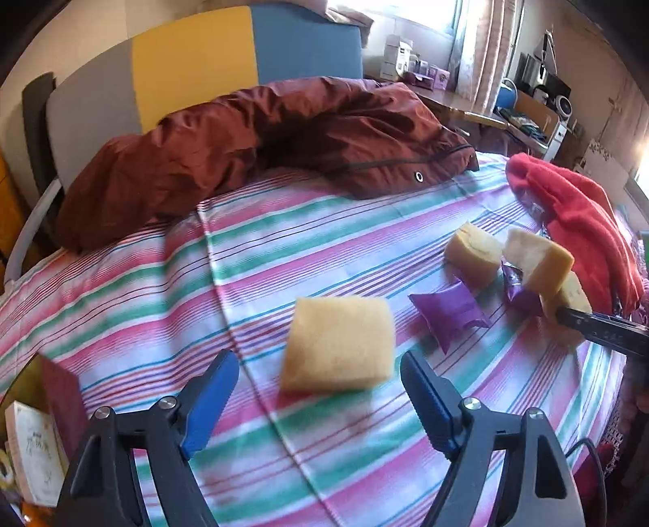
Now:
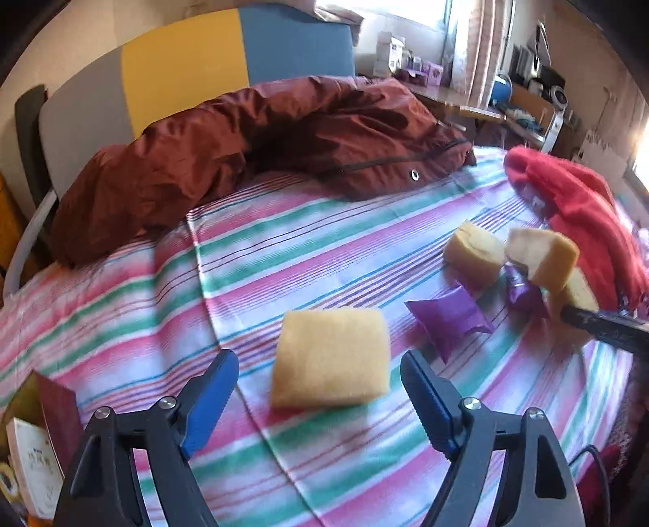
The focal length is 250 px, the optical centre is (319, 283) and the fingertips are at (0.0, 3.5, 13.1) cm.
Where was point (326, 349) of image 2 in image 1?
[336, 335]
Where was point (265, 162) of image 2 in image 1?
[275, 158]
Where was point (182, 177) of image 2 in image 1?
[196, 168]
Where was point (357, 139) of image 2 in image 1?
[365, 140]
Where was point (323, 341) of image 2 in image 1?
[333, 327]
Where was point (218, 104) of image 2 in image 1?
[233, 100]
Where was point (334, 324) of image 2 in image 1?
[343, 312]
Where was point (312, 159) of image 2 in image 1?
[322, 158]
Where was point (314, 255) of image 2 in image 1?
[322, 248]
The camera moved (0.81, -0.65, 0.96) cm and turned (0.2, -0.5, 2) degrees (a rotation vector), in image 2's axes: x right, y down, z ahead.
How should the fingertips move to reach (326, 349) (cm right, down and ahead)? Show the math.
Same point in image 1: (336, 335)
Lens distortion: small
With the camera's turn undone = (336, 335) rotated by (-0.2, 0.5, -2) degrees = (340, 335)
Shift in x = 340 − 326 = 14 px
Pixels from centre = 340 − 319 = 21 px
Depth = (focal length × move right − pixels from centre × move ahead) / shift = (250 × 0.81 − 21 × 0.96) / 14 = (202.5 − 20.16) / 14 = 182.34 / 14 = 13.0 cm
Right of the camera = (x − centre x) × depth / focal length = (326 − 319) × 13.0 / 250 = 0.4 cm
Down from the camera = (y − centre y) × depth / focal length = (349 − 283) × 13.0 / 250 = 3.4 cm
From the fingertips = (right, down, depth) − fingertips = (0.4, 3.4, 13.0) − (0.0, 3.5, 13.1) = (0.4, -0.1, -0.1) cm
Is that point where the fingertips would close? yes
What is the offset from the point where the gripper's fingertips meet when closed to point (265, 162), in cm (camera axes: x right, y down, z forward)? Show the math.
Same point in image 1: (275, 158)
Lens distortion: too large to triangulate
Depth by eye ≈ 28.6 cm
Right of the camera ≈ -6.9 cm
Down from the camera ≈ -15.4 cm
From the fingertips = (right, down, depth) − fingertips = (-6.9, -15.4, 28.6) − (0.0, 3.5, 13.1) = (-6.9, -18.9, 15.5) cm
Is that point where the fingertips would close? no
